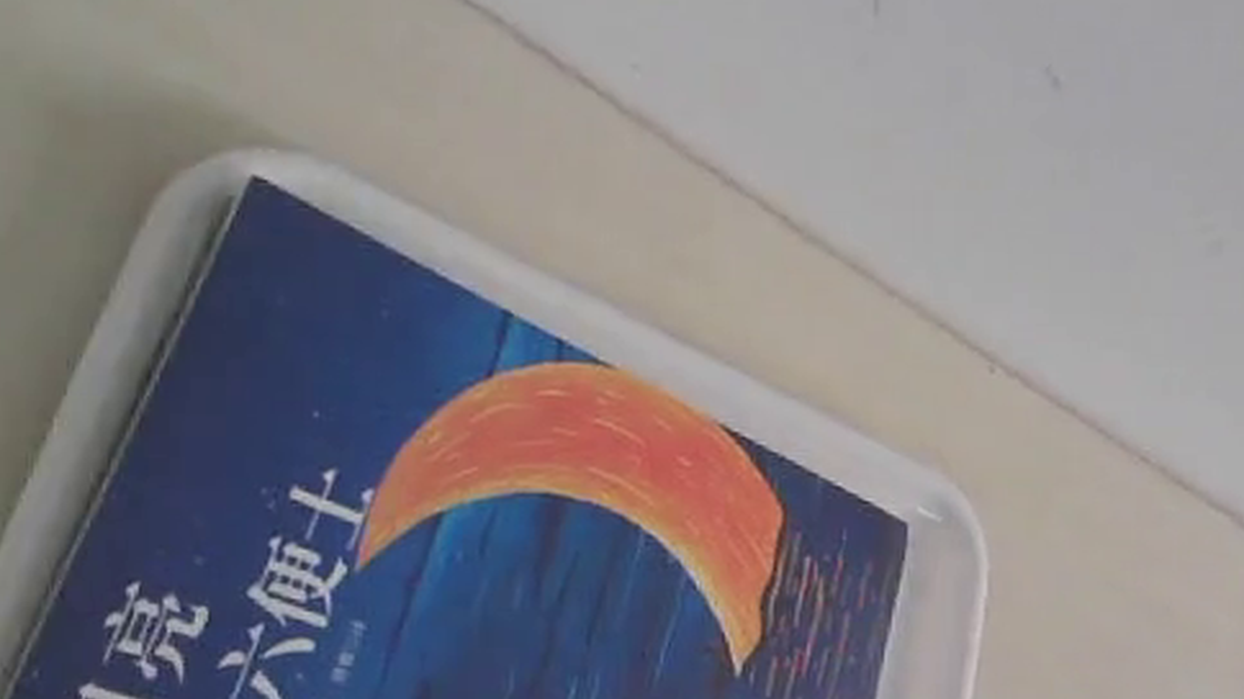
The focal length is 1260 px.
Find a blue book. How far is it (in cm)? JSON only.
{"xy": [399, 535], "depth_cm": 29.4}
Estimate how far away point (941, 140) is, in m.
0.356
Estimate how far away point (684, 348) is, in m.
0.358
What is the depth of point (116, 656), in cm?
25.6
